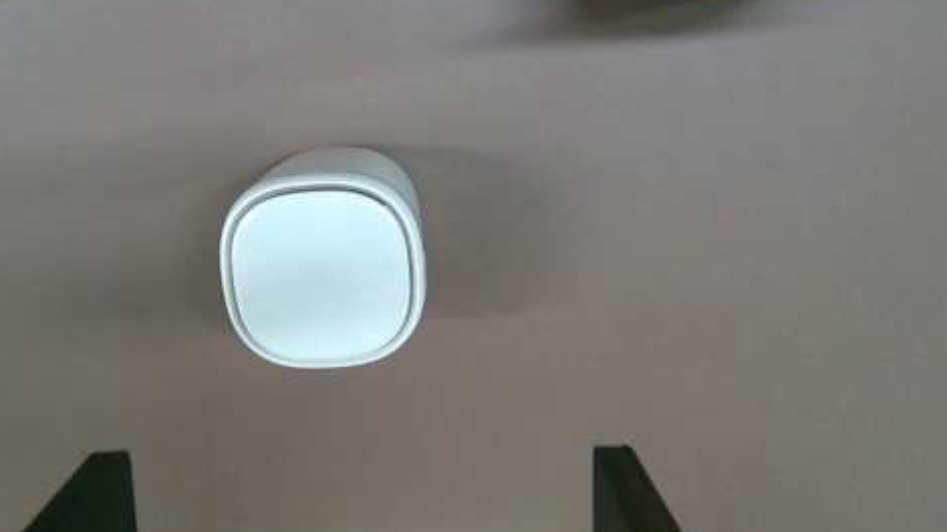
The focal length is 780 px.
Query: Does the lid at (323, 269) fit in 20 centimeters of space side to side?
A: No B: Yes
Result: B
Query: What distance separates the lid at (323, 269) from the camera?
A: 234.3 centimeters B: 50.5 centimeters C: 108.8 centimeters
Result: B
